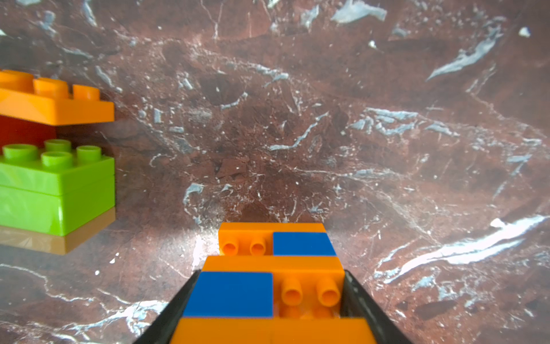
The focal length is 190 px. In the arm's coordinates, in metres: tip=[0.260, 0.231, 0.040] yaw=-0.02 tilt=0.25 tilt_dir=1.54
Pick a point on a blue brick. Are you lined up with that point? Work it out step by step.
Blue brick: pixel (228, 294)
Going straight down, the gripper lands at: (271, 279)
Gap right in the picture ≈ -0.016 m
Gap up in the picture ≈ 0.011 m (as if seen from straight overhead; perspective puts the point's pixel below the landing spot)
Picture right, in the arm's axes = (cos(yaw), sin(yaw)) = (cos(-0.02), sin(-0.02)) = (1.000, -0.020)
Picture up, in the arm's axes = (-sin(yaw), cos(yaw)) = (0.020, 1.000)
Move = gap right · picture right + gap up · picture up = -0.016 · (1.000, -0.020) + 0.011 · (0.020, 1.000) = (-0.016, 0.011) m
New position = tip + move = (0.260, 0.231) + (-0.016, 0.011) = (0.244, 0.242) m
Distance to move = √((-0.016)² + 0.011²) = 0.019 m
Lined up (within 0.02 m)? 0.019 < 0.02, so yes
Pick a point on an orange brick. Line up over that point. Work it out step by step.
Orange brick: pixel (245, 238)
Going straight down, the gripper lands at: (271, 279)
Gap right in the picture ≈ -0.015 m
Gap up in the picture ≈ 0.009 m
Picture right, in the arm's axes = (cos(yaw), sin(yaw)) = (cos(-0.02), sin(-0.02)) = (1.000, -0.020)
Picture up, in the arm's axes = (-sin(yaw), cos(yaw)) = (0.020, 1.000)
Move = gap right · picture right + gap up · picture up = -0.015 · (1.000, -0.020) + 0.009 · (0.020, 1.000) = (-0.015, 0.009) m
New position = tip + move = (0.260, 0.231) + (-0.015, 0.009) = (0.245, 0.240) m
Distance to move = √((-0.015)² + 0.009²) = 0.017 m
Lined up before moving (within 0.02 m)? 0.017 < 0.02, so yes
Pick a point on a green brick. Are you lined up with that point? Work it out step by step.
Green brick: pixel (54, 171)
Going straight down, the gripper lands at: (271, 279)
Gap right in the picture ≈ -0.094 m
Gap up in the picture ≈ 0.050 m
Picture right, in the arm's axes = (cos(yaw), sin(yaw)) = (cos(-0.02), sin(-0.02)) = (1.000, -0.020)
Picture up, in the arm's axes = (-sin(yaw), cos(yaw)) = (0.020, 1.000)
Move = gap right · picture right + gap up · picture up = -0.094 · (1.000, -0.020) + 0.050 · (0.020, 1.000) = (-0.093, 0.052) m
New position = tip + move = (0.260, 0.231) + (-0.093, 0.052) = (0.167, 0.283) m
Distance to move = √((-0.093)² + 0.052²) = 0.107 m
Lined up (within 0.02 m)? 0.107 ≥ 0.02, so no
